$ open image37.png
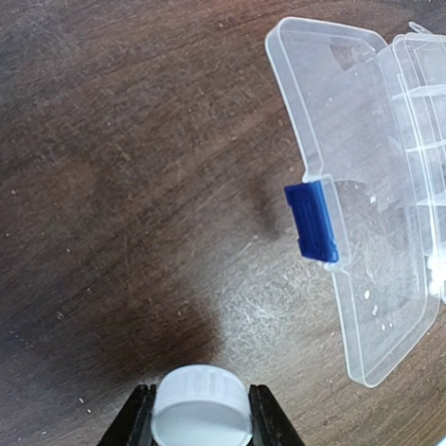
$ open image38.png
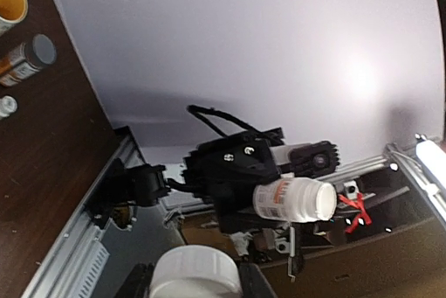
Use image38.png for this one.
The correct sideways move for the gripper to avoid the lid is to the right.
